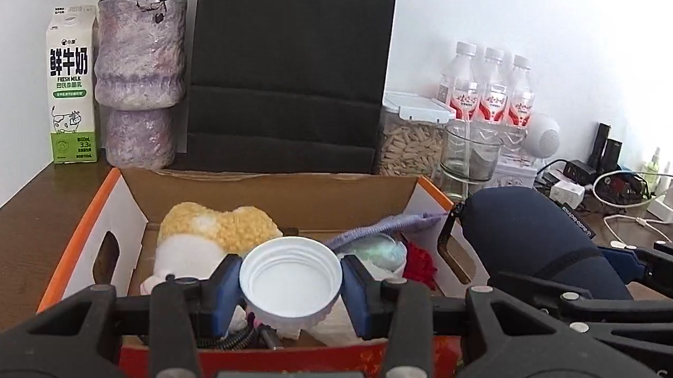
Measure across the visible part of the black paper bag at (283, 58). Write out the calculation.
True span ≈ 24.6 cm
Edges: (193, 49), (386, 69)
Apparent span = sqrt((386 - 193)^2 + (69 - 49)^2) = 194 px
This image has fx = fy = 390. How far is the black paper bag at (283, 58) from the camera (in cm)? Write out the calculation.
Depth = focal length * true span / apparent span = 390 * 24.6 / 194 = 49.5 cm
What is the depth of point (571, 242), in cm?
14.9
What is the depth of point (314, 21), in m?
0.467
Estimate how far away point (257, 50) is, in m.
0.478
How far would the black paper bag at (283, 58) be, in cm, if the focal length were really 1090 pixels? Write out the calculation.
Depth = focal length * true span / apparent span = 1090 * 24.6 / 194 = 138.2 cm
